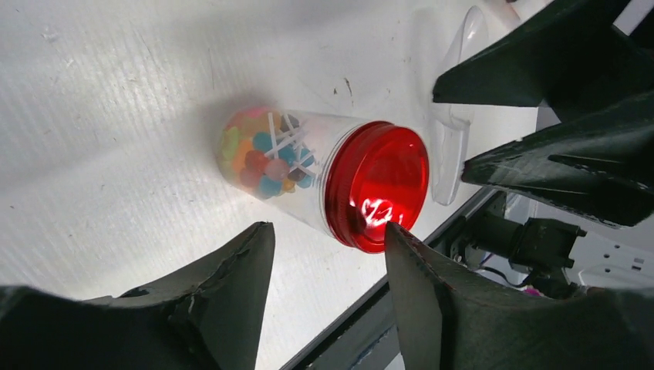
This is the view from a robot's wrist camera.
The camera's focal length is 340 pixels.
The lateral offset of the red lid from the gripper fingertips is 2 cm to the right.
